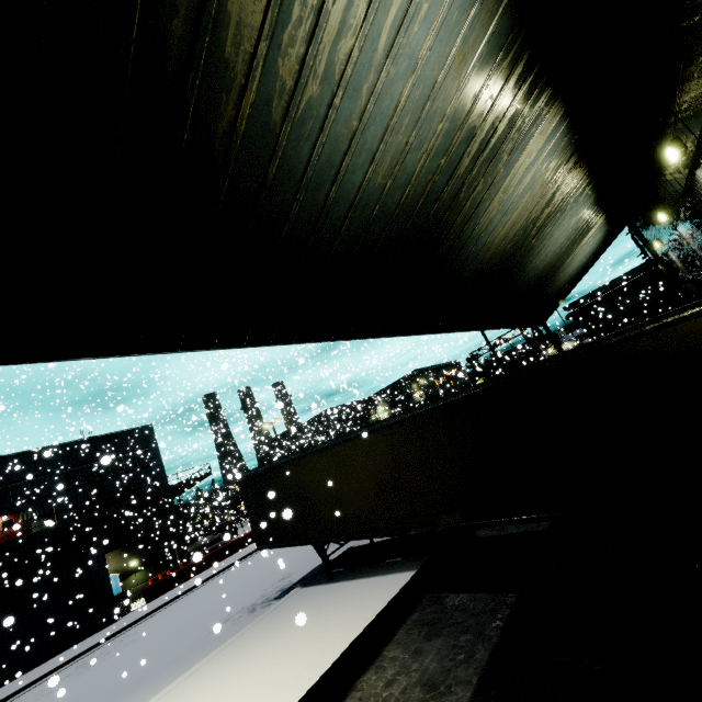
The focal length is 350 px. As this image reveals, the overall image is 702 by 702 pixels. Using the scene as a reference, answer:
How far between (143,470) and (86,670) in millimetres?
22144

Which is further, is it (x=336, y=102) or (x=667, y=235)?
(x=667, y=235)

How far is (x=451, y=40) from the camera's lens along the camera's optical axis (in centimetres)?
420

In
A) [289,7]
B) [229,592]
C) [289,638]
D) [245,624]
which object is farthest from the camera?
[229,592]

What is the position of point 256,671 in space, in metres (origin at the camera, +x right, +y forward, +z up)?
(-1.99, 7.35, -6.72)

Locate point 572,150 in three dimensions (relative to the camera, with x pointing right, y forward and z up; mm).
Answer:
(5190, 8242, 4701)

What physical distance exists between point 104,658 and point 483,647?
18.7 m

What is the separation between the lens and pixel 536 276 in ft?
43.3

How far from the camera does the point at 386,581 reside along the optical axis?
8.84 meters

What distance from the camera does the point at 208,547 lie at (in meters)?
38.7

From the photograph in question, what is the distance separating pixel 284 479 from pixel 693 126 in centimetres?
1255

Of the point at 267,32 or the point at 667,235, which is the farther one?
the point at 667,235

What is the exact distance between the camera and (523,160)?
7102mm

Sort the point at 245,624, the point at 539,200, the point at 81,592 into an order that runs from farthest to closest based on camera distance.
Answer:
the point at 81,592
the point at 245,624
the point at 539,200

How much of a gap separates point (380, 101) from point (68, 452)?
40.0m

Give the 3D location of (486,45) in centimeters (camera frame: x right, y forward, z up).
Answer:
(177, 460, 400)

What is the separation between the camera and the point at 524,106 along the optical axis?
598 cm

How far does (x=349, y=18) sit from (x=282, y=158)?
138cm

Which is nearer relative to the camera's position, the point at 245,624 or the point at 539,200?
the point at 539,200

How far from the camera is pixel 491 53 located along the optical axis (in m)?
4.74

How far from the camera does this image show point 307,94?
353cm

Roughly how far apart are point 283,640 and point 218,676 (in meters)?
1.55

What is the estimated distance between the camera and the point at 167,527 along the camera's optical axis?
110 feet
